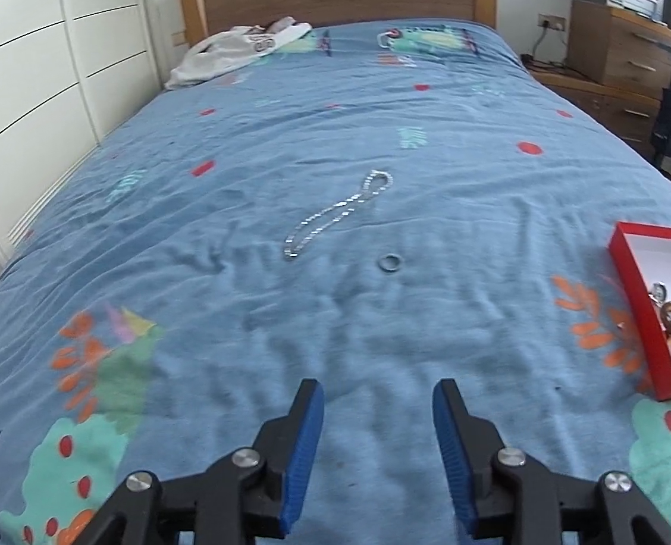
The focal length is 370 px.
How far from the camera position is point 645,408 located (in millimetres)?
202

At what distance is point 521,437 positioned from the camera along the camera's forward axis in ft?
0.711

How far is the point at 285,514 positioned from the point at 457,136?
61.7 centimetres

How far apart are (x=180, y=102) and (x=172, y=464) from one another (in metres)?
1.098

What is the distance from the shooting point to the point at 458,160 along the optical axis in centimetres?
49.8

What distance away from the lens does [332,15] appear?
1443mm

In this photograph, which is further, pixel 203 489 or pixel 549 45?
pixel 549 45

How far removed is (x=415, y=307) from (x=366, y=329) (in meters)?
0.048

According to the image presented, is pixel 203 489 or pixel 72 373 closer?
pixel 203 489

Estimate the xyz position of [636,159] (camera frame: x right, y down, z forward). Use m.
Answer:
(0.576, -0.236, 0.508)

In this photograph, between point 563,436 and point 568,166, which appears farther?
point 568,166

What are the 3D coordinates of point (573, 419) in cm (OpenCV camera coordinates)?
(17.6, 11.0, 21.4)

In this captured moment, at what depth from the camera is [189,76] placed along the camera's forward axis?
47.68 inches

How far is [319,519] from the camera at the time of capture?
0.657ft

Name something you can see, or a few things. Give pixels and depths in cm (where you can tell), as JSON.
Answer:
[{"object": "silver chain necklace", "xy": [336, 213]}, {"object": "white garment", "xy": [232, 50], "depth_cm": 123.5}, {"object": "small silver ring", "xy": [388, 263]}]

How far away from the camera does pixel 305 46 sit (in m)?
1.230

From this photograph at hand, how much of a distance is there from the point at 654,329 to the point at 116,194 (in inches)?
31.14

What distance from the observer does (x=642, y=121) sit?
1.259 meters
